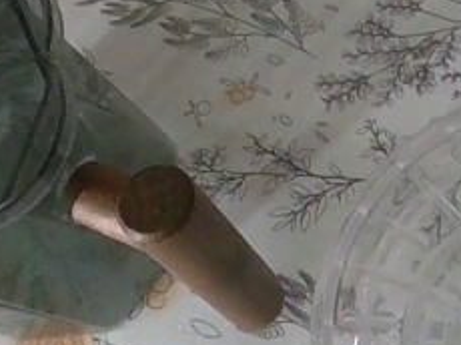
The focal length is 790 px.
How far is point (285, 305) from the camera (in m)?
0.252
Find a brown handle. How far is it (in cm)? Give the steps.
Location: (153, 211)
Opposite edges: (162, 264), (207, 197)
Apparent size = sqrt((207 - 162)^2 + (264 - 197)^2) = 81 px
Physical size: about 1.8 cm
Distance = focal length * physical size / apparent size = 790 * 1.8 / 81 = 17.6 cm
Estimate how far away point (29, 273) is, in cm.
21.5
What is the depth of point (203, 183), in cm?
27.4
